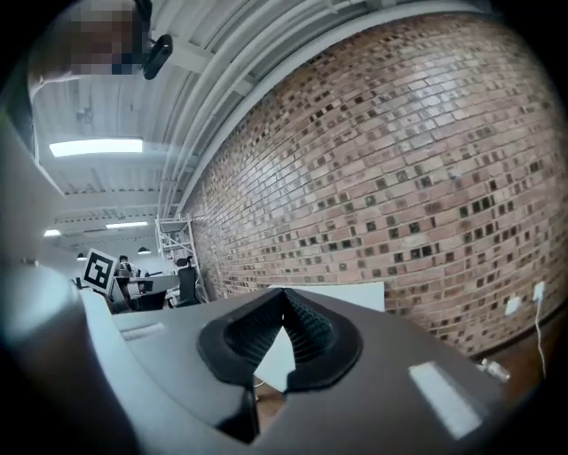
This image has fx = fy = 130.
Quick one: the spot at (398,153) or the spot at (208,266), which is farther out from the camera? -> The spot at (208,266)
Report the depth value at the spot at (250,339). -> 61 mm
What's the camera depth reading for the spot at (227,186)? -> 1337 mm
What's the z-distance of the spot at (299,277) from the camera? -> 871 mm
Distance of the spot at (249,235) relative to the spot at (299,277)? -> 563 mm
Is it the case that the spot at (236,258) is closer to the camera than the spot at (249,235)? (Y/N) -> N
